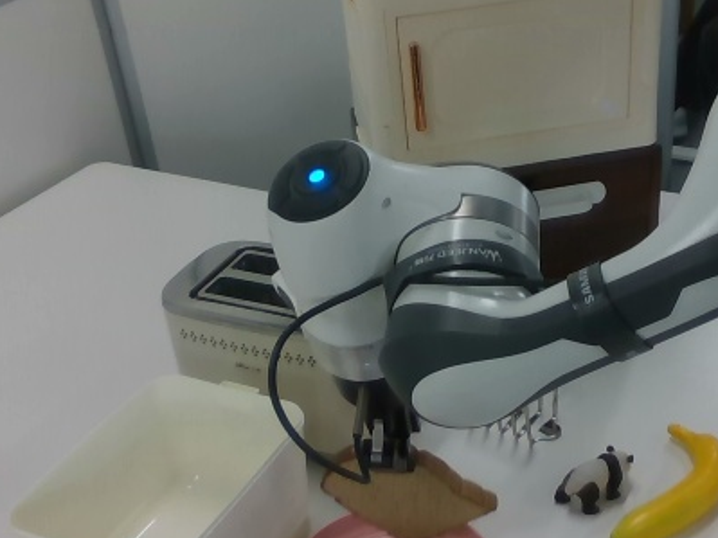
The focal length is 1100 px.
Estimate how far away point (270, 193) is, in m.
0.70
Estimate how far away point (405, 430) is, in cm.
89.8
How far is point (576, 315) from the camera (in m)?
0.61
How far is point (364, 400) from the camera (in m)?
0.84
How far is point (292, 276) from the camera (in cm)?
71.7
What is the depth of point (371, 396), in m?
0.83
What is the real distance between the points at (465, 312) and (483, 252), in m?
0.05
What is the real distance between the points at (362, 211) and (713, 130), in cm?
21.2
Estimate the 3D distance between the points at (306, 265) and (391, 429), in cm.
21.6
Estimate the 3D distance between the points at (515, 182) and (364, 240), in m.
0.11
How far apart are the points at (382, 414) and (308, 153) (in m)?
0.24
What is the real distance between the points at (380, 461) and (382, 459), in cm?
0.2
